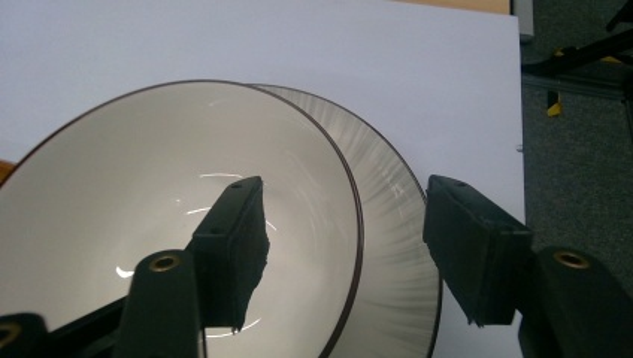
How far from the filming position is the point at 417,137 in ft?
0.63

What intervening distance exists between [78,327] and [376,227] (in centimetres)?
11.5

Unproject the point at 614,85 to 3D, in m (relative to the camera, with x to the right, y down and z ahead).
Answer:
(1.093, -0.342, 1.183)

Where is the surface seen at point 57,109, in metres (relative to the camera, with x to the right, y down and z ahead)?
(-0.172, -0.046, 0.214)

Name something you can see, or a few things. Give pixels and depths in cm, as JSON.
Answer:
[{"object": "bowl", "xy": [185, 217], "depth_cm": 17.6}]

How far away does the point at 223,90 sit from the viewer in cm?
15.7

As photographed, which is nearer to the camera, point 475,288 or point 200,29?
point 475,288

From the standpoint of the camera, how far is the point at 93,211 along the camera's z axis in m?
0.16

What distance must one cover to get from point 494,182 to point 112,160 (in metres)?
0.20

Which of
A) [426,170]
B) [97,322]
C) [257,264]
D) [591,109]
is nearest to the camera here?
[97,322]

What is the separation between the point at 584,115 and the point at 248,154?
143.5cm

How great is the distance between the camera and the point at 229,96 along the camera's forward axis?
15.8 centimetres

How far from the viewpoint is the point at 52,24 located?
0.850 feet

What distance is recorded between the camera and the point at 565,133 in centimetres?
113.1

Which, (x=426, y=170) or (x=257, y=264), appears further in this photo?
(x=426, y=170)

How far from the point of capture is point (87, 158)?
152 millimetres

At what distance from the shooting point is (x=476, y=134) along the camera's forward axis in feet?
0.63
